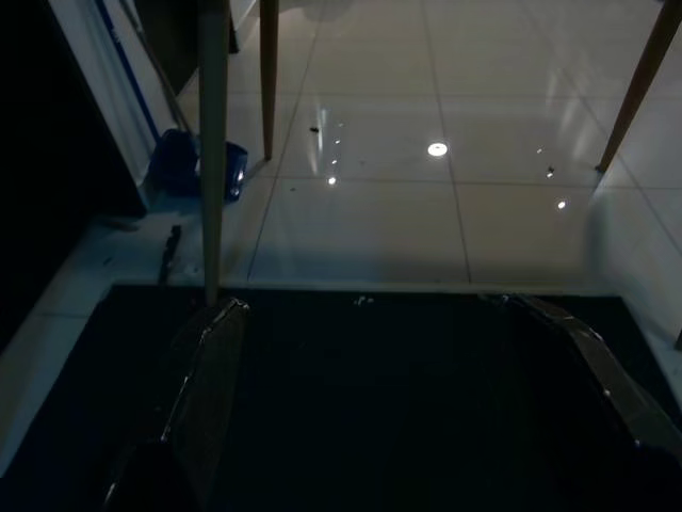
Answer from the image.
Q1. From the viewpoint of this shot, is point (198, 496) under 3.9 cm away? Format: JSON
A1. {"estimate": false}

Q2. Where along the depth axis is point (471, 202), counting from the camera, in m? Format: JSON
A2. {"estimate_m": 1.303}

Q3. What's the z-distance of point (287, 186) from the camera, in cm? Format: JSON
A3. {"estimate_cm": 139.1}

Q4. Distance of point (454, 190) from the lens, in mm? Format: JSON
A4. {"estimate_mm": 1341}

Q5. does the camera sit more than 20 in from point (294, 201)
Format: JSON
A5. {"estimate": true}

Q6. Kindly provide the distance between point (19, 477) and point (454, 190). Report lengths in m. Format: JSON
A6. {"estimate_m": 1.237}

